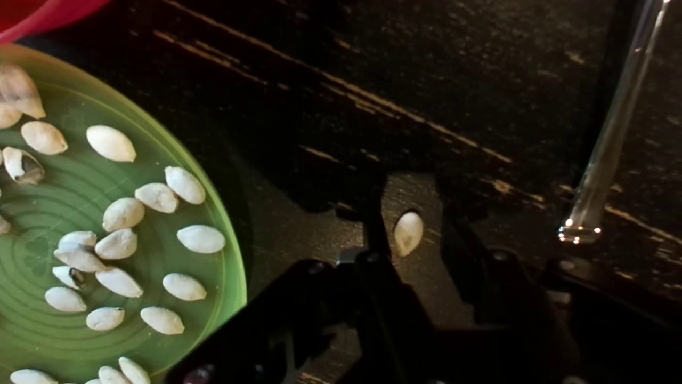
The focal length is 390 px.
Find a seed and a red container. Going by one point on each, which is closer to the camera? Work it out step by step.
Seed: pixel (200, 238), depth ≈ 16.8 cm
Red container: pixel (39, 20), depth ≈ 9.9 cm
Compare the depths: 9.9 < 16.8
Answer: red container
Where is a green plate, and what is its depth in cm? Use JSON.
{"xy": [50, 344], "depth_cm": 19.1}
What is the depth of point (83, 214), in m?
0.168
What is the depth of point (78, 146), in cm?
15.8
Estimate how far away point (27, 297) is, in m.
0.182
